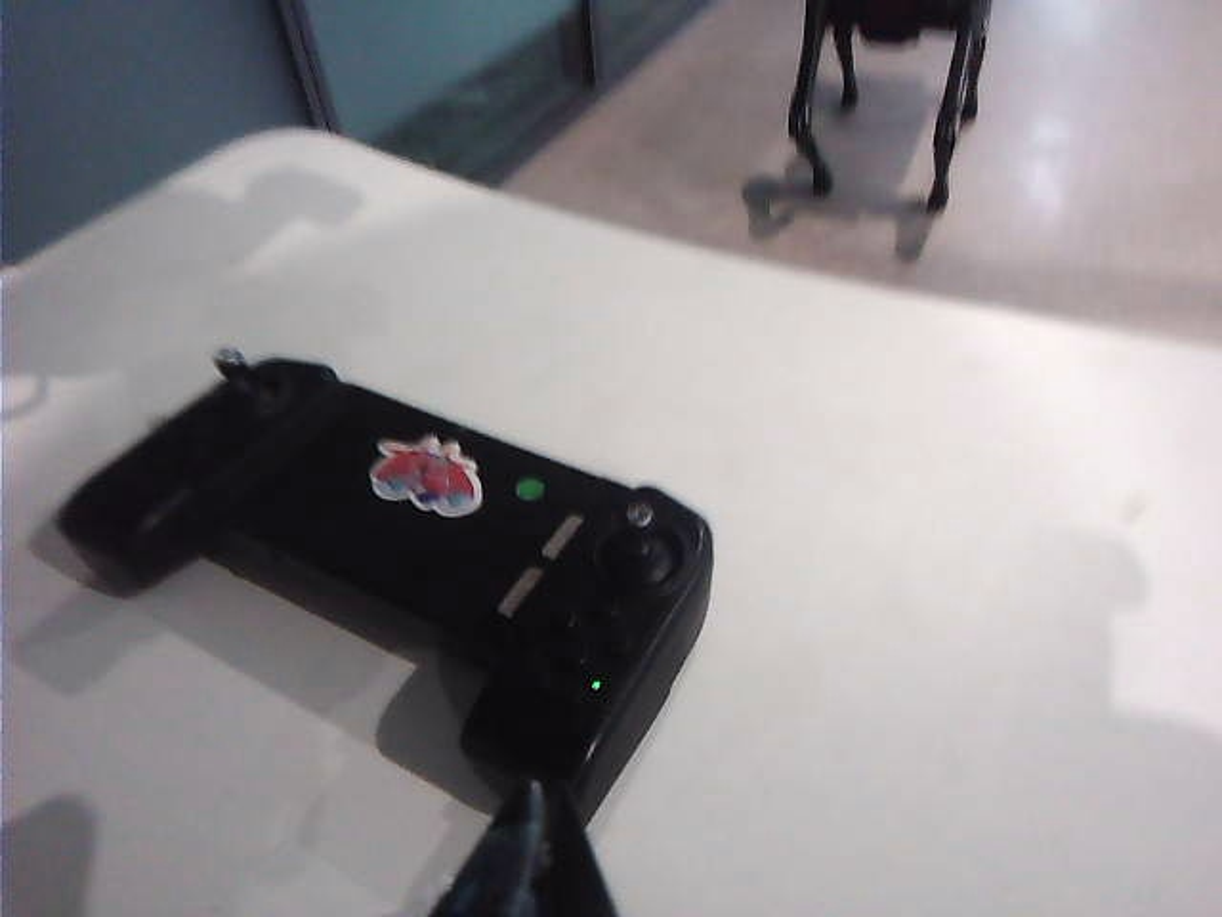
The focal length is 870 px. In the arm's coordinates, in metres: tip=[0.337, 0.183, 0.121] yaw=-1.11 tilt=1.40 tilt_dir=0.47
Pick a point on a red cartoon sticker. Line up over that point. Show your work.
Red cartoon sticker: at (426, 472)
Where the gripper would land: below the picture
Error right in the picture ≈ -0.072 m
Error up in the picture ≈ 0.184 m
Picture right, in the arm's axes = (cos(yaw), sin(yaw)) = (cos(-1.11), sin(-1.11)) = (0.445, -0.896)
Picture up, in the arm's axes = (-sin(yaw), cos(yaw)) = (0.896, 0.445)
Move = error right × picture right + error up × picture up = -0.072 × (0.445, -0.896) + 0.184 × (0.896, 0.445) = (0.133, 0.146) m
Goal = tip + move = (0.337, 0.183) + (0.133, 0.146) = (0.470, 0.329) m
Length of the move = √(0.133² + 0.146²) = 0.197 m
Lined up before the move (within 0.02 m)? 0.197 ≥ 0.02, so no
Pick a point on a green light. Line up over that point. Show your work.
Green light: at (527, 488)
Where the gripper would land: below the picture
Error right in the picture ≈ -0.034 m
Error up in the picture ≈ 0.177 m
Picture right, in the arm's axes = (cos(yaw), sin(yaw)) = (cos(-1.11), sin(-1.11)) = (0.445, -0.896)
Picture up, in the arm's axes = (-sin(yaw), cos(yaw)) = (0.896, 0.445)
Move = error right × picture right + error up × picture up = -0.034 × (0.445, -0.896) + 0.177 × (0.896, 0.445) = (0.143, 0.109) m
Goal = tip + move = (0.337, 0.183) + (0.143, 0.109) = (0.480, 0.292) m
Length of the move = √(0.143² + 0.109²) = 0.180 m
Lined up before the move (within 0.02 m)? 0.180 ≥ 0.02, so no
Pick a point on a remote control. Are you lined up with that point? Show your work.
Remote control: at (558, 574)
Where the gripper would land: below the picture
Error right in the picture ≈ -0.020 m
Error up in the picture ≈ 0.134 m
Picture right, in the arm's axes = (cos(yaw), sin(yaw)) = (cos(-1.11), sin(-1.11)) = (0.445, -0.896)
Picture up, in the arm's axes = (-sin(yaw), cos(yaw)) = (0.896, 0.445)
Move = error right × picture right + error up × picture up = -0.020 × (0.445, -0.896) + 0.134 × (0.896, 0.445) = (0.111, 0.078) m
Goal = tip + move = (0.337, 0.183) + (0.111, 0.078) = (0.448, 0.261) m
Length of the move = √(0.111² + 0.078²) = 0.136 m
Lined up (within 0.02 m)? 0.136 ≥ 0.02, so no
